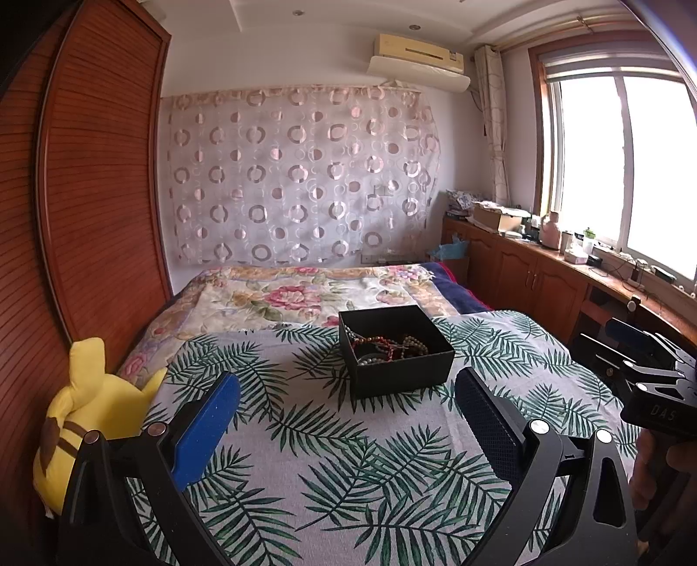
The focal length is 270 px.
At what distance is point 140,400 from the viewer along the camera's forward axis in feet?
1.445

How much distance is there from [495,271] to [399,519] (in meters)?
1.805

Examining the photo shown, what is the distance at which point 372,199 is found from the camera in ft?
6.871

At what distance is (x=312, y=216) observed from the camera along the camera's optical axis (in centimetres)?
207.1

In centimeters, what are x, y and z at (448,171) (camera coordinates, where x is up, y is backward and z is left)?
(111.1, -209.0, -88.8)

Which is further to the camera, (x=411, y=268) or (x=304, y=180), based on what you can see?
(x=304, y=180)

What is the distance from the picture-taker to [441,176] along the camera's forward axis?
2.103m

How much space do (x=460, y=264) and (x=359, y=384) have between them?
185.4 centimetres

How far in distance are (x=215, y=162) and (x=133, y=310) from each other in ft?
4.679

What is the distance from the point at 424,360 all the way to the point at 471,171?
242.8 centimetres

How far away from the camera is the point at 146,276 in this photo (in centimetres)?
95.3

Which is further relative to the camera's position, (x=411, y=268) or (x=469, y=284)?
(x=469, y=284)

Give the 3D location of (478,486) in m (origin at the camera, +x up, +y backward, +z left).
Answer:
(-0.189, -0.193, -0.128)

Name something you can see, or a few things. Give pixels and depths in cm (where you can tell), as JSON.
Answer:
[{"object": "leaf-print cloth", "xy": [349, 470], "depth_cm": 22.4}, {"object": "wooden wardrobe", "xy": [87, 196]}, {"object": "black open box", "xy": [405, 375], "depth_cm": 31.0}, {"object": "yellow plush toy", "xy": [87, 418]}, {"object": "floral quilt", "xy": [305, 296], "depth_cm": 123.1}]

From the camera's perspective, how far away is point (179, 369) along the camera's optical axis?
1.110 ft

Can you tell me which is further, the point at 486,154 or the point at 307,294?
the point at 486,154

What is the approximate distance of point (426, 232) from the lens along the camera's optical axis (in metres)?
2.273

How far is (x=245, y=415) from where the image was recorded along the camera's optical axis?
0.281 meters
